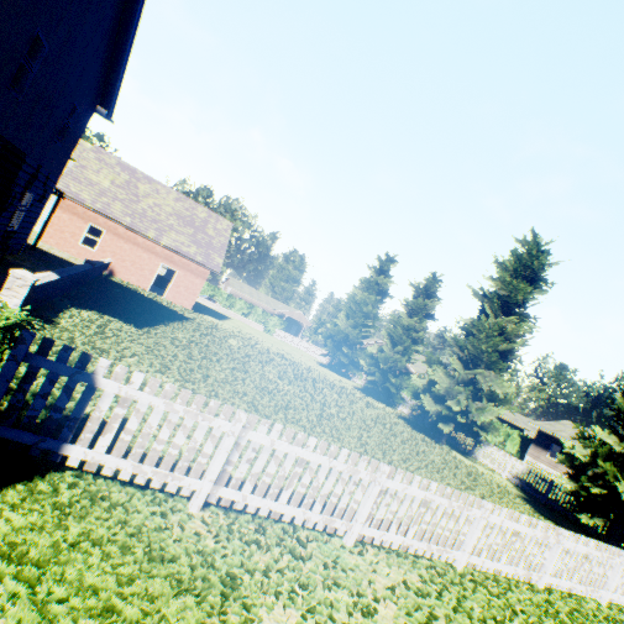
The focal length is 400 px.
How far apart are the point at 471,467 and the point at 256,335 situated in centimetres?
2106

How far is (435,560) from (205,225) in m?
29.4

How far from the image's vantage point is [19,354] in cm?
401

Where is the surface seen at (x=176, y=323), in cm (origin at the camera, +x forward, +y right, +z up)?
(1866, -638, -56)

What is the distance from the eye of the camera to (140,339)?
40.8 feet

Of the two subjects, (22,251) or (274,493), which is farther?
(22,251)

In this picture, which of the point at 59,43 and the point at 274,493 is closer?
the point at 274,493

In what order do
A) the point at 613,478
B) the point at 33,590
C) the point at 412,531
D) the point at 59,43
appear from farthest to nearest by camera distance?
the point at 613,478, the point at 59,43, the point at 412,531, the point at 33,590

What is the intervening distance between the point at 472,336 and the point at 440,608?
64.4 feet

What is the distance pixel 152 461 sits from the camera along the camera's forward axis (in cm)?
472

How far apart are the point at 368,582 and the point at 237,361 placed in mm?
12605

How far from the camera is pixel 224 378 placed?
12583mm

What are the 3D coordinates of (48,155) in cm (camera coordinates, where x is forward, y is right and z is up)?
(1417, -925, 549)

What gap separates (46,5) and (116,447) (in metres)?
10.6

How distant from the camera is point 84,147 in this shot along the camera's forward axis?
129 feet

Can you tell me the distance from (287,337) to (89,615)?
4935 cm

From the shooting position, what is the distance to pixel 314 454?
5.47 m

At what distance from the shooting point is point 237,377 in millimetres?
13718

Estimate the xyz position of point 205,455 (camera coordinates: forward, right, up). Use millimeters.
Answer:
(4942, -1331, -1808)

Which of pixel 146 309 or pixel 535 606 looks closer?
pixel 535 606

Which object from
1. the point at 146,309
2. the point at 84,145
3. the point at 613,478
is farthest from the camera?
the point at 84,145

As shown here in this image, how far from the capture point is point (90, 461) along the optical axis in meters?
4.47

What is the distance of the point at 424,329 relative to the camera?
2933 centimetres
